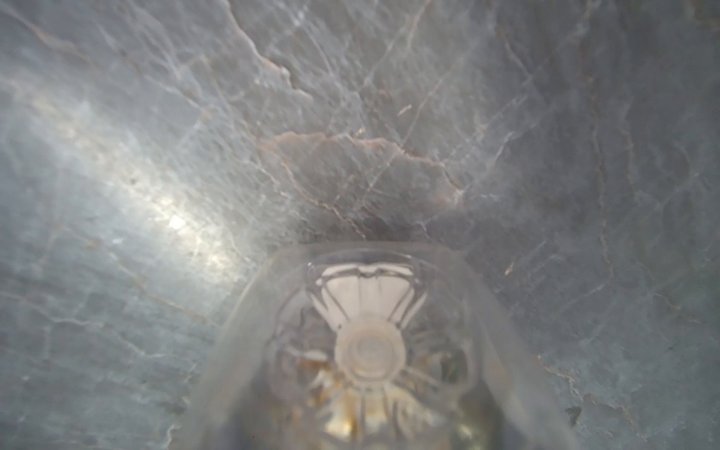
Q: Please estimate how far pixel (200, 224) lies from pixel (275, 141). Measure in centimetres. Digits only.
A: 3.3
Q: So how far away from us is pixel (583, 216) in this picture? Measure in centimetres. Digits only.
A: 9.4
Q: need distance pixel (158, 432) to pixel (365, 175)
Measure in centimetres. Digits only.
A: 12.8
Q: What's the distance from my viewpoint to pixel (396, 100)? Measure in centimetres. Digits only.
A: 7.1
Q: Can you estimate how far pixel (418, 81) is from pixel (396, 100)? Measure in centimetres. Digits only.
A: 0.7
